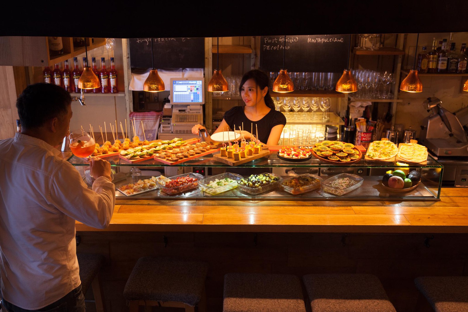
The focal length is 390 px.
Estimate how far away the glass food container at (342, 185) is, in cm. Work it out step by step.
Edges: (323, 191), (360, 176)
Physical size: about 28.1 cm
Size in pixels = sqrt((360 - 323)^2 + (191 - 176)^2) = 40 px
Distance from the camera = focal length * physical size / size in pixels = 390 * 28.1 / 40 = 274.0 cm
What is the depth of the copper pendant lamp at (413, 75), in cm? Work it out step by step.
Edges: (417, 33), (417, 92)
Physical size: about 37.7 cm
Size in pixels = 92 - 33 = 59 px
Distance from the camera = focal length * physical size / size in pixels = 390 * 37.7 / 59 = 249.2 cm
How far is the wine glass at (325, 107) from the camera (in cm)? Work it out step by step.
Edges: (324, 97), (324, 121)
Physical size: about 30.0 cm
Size in pixels = 121 - 97 = 24 px
Distance from the camera = focal length * physical size / size in pixels = 390 * 30.0 / 24 = 487.5 cm
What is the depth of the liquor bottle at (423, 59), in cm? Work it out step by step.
Edges: (423, 46), (422, 73)
Physical size: about 33.5 cm
Size in pixels = sqrt((423 - 422)^2 + (73 - 46)^2) = 27 px
Distance from the camera = focal length * physical size / size in pixels = 390 * 33.5 / 27 = 483.9 cm
